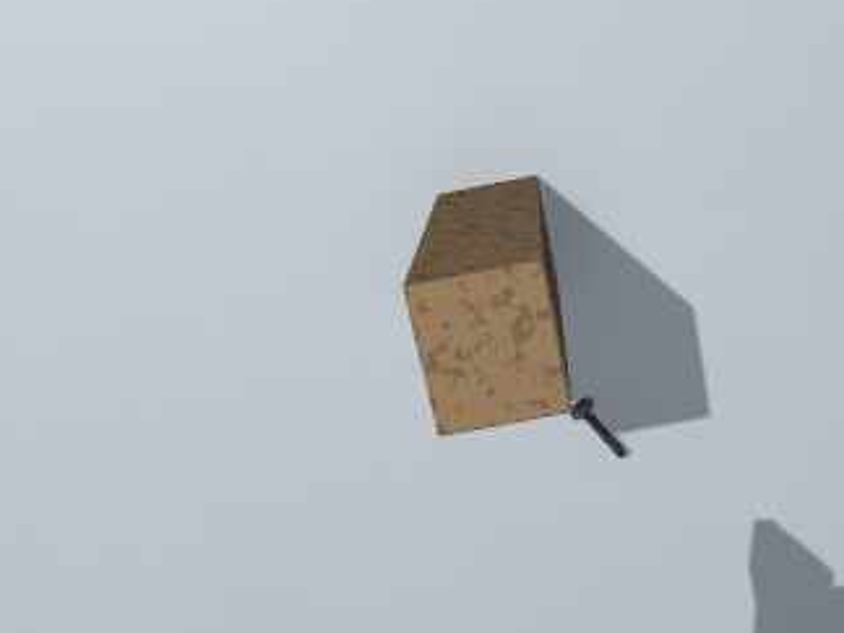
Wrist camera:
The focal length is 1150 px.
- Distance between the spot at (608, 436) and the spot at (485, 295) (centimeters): 15.3 cm
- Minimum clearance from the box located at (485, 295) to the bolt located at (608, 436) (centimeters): 4.2 cm
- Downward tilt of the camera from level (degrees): 73°
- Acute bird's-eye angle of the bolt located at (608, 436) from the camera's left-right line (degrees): 48°
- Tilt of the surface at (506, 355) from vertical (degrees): 90°
